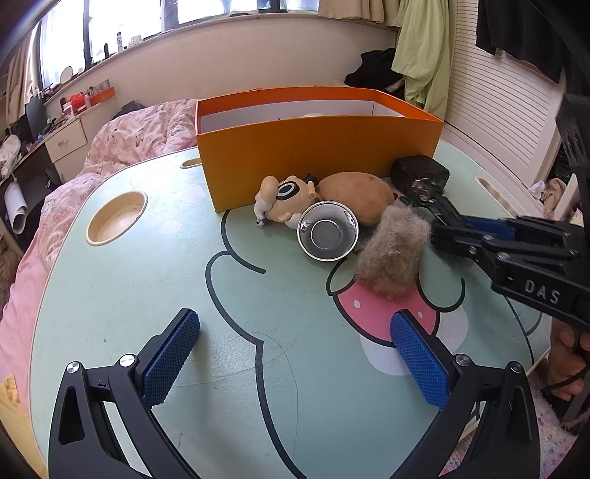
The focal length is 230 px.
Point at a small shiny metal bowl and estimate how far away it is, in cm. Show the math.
Position in the image: (328, 227)
Edges: (299, 221), (356, 241)
Size in the image = sqrt((356 - 299)^2 + (241 - 221)^2) = 60 px
Physical size ≈ 3.6 cm
Distance from the camera = focal length * physical size / size in the image = 230 * 3.6 / 60 = 13.8 cm
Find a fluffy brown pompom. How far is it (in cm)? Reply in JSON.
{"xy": [388, 263], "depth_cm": 11.3}
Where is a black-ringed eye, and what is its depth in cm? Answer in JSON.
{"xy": [290, 188], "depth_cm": 13.6}
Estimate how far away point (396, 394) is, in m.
0.085
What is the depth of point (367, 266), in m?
0.120
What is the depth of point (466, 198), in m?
0.198
